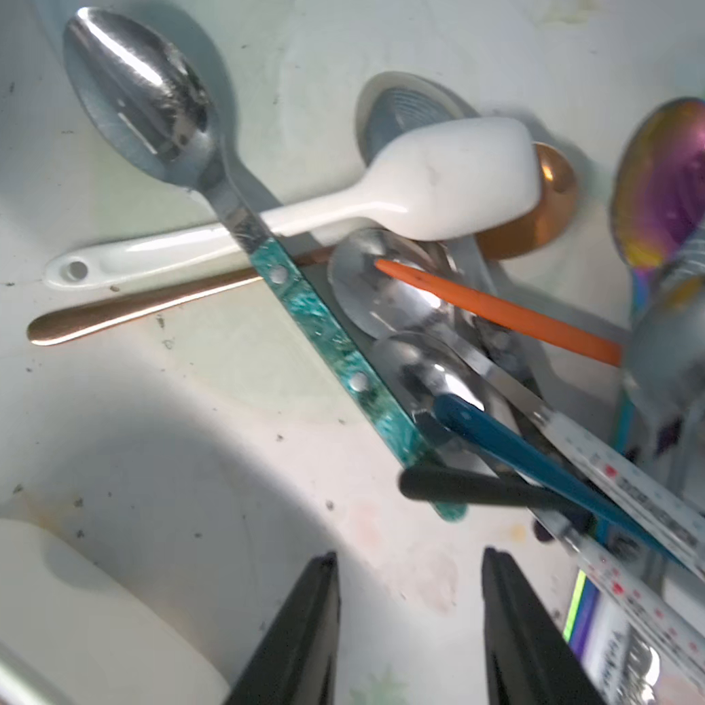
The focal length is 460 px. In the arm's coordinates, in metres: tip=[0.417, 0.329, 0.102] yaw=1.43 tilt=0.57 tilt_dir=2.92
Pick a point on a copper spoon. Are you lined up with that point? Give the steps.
Copper spoon: at (135, 313)
Going straight down, the gripper lands at: (383, 467)
Error right in the picture ≈ -0.098 m
Error up in the picture ≈ 0.056 m
Picture right, in the arm's axes = (cos(yaw), sin(yaw)) = (cos(1.43), sin(1.43)) = (0.140, 0.990)
Picture up, in the arm's axes = (-sin(yaw), cos(yaw)) = (-0.990, 0.140)
Move = error right × picture right + error up × picture up = -0.098 × (0.140, 0.990) + 0.056 × (-0.990, 0.140) = (-0.069, -0.089) m
Target = tip + move = (0.417, 0.329) + (-0.069, -0.089) = (0.348, 0.240) m
Length of the move = √((-0.069)² + (-0.089)²) = 0.113 m
Lined up (within 0.02 m)? 0.113 ≥ 0.02, so no
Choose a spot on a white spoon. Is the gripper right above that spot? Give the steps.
White spoon: at (447, 178)
Going straight down, the gripper lands at: (383, 467)
Error right in the picture ≈ 0.021 m
Error up in the picture ≈ 0.100 m
Picture right, in the arm's axes = (cos(yaw), sin(yaw)) = (cos(1.43), sin(1.43)) = (0.140, 0.990)
Picture up, in the arm's axes = (-sin(yaw), cos(yaw)) = (-0.990, 0.140)
Move = error right × picture right + error up × picture up = 0.021 × (0.140, 0.990) + 0.100 × (-0.990, 0.140) = (-0.096, 0.035) m
Target = tip + move = (0.417, 0.329) + (-0.096, 0.035) = (0.321, 0.364) m
Length of the move = √((-0.096)² + 0.035²) = 0.102 m
Lined up (within 0.02 m)? 0.102 ≥ 0.02, so no
